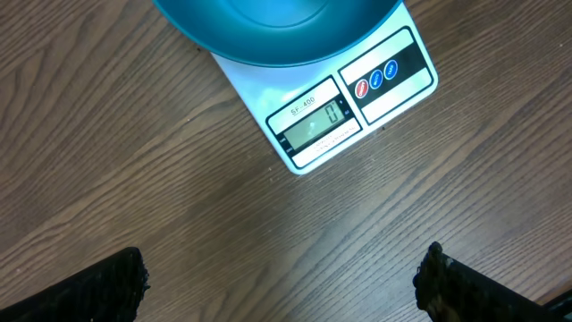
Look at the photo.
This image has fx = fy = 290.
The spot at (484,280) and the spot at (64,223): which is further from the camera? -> The spot at (64,223).
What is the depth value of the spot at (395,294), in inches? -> 11.9 in.
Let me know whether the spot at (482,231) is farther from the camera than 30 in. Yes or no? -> No.
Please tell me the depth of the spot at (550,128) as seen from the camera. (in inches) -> 10.8 in.
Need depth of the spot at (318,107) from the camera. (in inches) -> 9.8 in.
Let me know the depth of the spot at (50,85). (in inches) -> 10.3 in.
